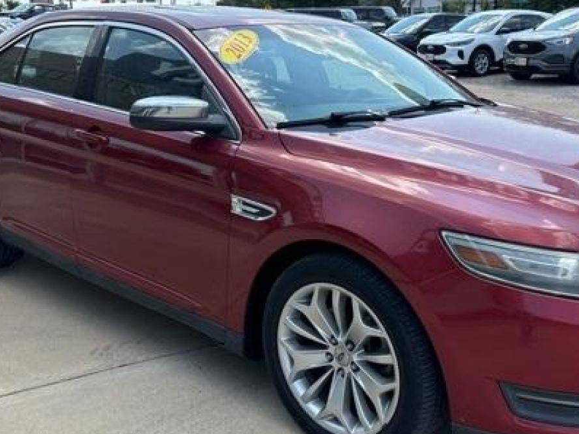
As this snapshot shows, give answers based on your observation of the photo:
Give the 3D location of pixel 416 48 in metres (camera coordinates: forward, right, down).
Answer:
(20.09, 3.37, -4.46)

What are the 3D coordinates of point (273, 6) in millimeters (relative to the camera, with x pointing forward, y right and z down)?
(71621, -1466, -19795)

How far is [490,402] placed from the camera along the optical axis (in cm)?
238

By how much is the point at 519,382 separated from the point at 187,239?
1.47 m

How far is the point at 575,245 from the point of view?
2.27m

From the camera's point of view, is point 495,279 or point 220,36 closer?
point 495,279

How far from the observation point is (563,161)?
2822 mm

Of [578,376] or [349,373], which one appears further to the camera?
[349,373]

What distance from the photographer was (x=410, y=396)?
2.52m

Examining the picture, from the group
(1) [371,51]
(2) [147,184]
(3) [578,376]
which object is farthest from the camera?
(1) [371,51]

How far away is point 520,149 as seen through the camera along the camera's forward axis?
2.93 metres

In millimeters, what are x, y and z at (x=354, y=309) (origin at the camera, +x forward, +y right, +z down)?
(2661, 227, 318)

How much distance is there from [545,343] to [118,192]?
2.01 m

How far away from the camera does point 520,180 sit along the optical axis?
2564 mm

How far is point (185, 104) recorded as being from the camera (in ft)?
9.71

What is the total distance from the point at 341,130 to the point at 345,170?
0.39 meters

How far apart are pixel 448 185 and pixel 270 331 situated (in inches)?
36.2

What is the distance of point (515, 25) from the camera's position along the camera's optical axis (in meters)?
19.0

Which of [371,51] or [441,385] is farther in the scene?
[371,51]

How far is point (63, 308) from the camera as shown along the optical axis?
4231 mm

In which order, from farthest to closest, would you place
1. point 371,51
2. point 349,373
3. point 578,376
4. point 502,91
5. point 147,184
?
point 502,91 → point 371,51 → point 147,184 → point 349,373 → point 578,376

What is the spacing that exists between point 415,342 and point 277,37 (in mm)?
1738

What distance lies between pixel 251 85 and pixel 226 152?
1.20 ft
